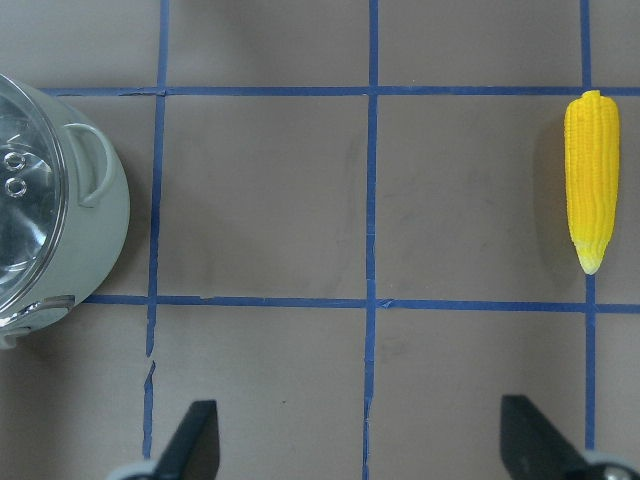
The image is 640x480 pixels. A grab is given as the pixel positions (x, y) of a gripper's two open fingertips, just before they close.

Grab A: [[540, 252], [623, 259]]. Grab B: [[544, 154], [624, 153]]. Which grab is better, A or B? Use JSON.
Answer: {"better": "B", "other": "off_balance"}

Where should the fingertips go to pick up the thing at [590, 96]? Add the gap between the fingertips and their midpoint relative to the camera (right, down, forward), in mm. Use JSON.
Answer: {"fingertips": [[543, 172], [626, 172]], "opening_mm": 87, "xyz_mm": [280, -73, 492]}

